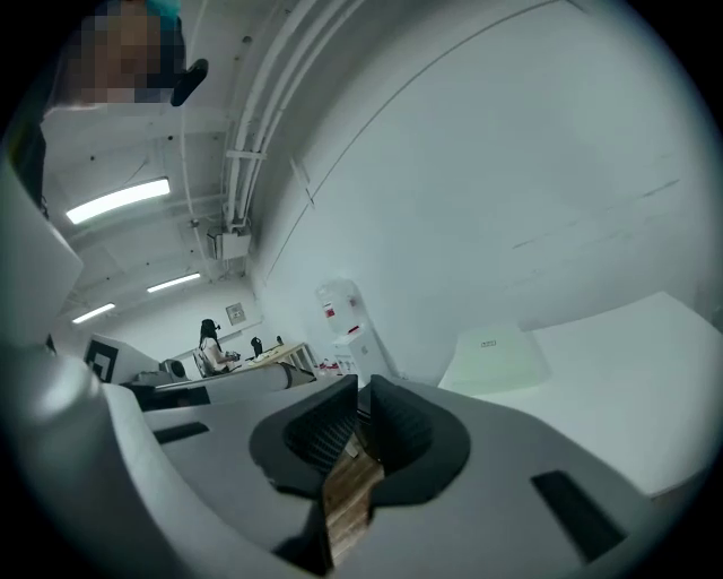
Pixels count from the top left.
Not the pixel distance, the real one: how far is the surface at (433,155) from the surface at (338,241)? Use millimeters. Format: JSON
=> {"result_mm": 885}
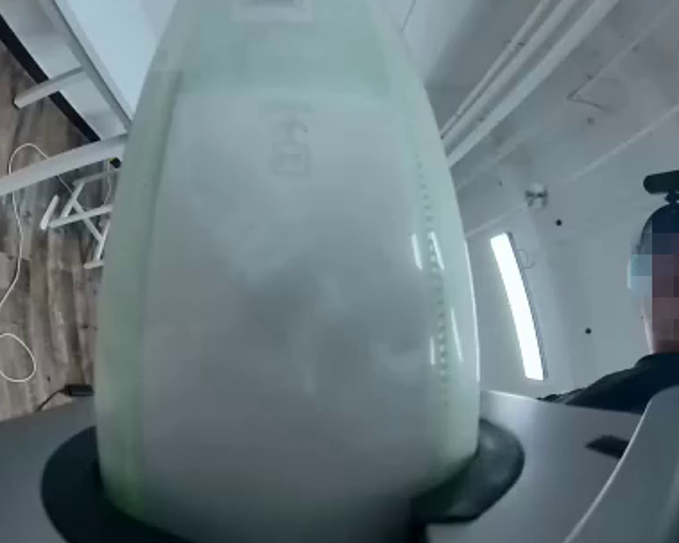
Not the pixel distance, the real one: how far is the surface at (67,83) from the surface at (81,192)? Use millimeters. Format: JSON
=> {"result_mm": 665}
